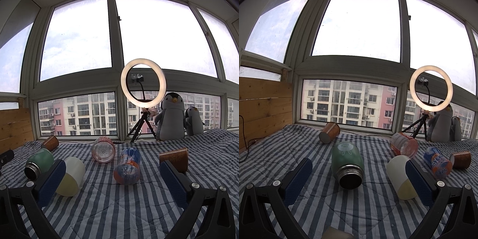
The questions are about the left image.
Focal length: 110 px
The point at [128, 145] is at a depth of 54.7 cm.
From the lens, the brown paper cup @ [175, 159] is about 27.2 cm away.
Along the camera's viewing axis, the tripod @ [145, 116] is 60.2 cm out.
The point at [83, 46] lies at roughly 66.4 cm from the camera.
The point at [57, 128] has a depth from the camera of 77.2 cm.
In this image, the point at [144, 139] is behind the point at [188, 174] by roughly 44.7 cm.
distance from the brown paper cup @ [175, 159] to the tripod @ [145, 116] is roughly 35.4 cm
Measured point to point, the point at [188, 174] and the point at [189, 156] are 12.8 cm apart.
